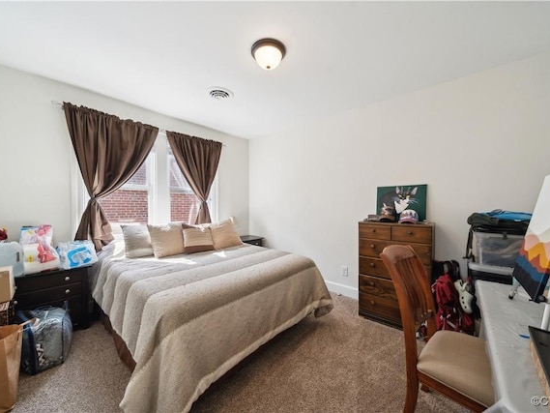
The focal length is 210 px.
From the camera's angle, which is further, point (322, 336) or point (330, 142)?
point (330, 142)

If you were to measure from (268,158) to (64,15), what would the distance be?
274cm

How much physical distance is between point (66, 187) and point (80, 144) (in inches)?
19.5

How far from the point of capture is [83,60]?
1985 millimetres

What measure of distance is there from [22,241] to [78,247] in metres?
0.40

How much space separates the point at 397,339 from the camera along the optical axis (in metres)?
1.96

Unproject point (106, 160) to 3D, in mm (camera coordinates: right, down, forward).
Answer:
(-1990, -552, 2609)

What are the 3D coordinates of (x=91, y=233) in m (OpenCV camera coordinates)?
(-2.10, 0.31, 2.52)

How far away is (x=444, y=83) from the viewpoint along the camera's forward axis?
216 cm

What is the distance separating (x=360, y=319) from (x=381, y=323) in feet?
0.71

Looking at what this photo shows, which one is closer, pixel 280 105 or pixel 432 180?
pixel 432 180

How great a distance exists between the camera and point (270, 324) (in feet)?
5.73

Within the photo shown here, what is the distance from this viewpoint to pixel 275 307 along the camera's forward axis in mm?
1796

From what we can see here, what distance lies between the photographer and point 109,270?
203cm

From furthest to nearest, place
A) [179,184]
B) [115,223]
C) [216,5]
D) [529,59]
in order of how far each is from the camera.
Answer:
[179,184], [115,223], [529,59], [216,5]

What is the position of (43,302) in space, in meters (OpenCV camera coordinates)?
(-2.05, 0.85, 1.97)

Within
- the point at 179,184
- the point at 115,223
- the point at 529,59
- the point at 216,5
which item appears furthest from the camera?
the point at 179,184

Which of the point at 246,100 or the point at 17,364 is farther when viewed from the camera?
the point at 246,100

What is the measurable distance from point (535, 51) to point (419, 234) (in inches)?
69.5

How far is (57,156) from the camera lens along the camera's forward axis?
238 cm

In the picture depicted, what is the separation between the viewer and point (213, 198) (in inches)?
149

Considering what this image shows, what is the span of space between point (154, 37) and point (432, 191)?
2942mm

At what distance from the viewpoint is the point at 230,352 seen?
1.46 meters
